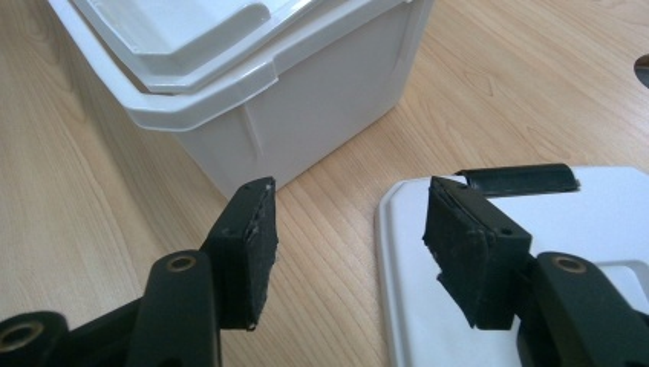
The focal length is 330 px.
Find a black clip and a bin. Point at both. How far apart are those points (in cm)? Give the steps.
Black clip: at (522, 179), depth ≈ 21.0 cm
Bin: at (306, 100), depth ≈ 16.8 cm
Difference across the image ≈ 14.1 cm
Depth difference = 21.0 - 16.8 = 4.2 cm
Total distance = sqrt(difference across the image^2 + depth difference^2) = sqrt(14.1^2 + 4.2^2) = 14.7 cm
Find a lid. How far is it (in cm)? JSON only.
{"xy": [582, 207], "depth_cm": 20.2}
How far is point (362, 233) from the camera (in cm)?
22.7
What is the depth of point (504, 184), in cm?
20.9
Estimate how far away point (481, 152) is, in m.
0.252
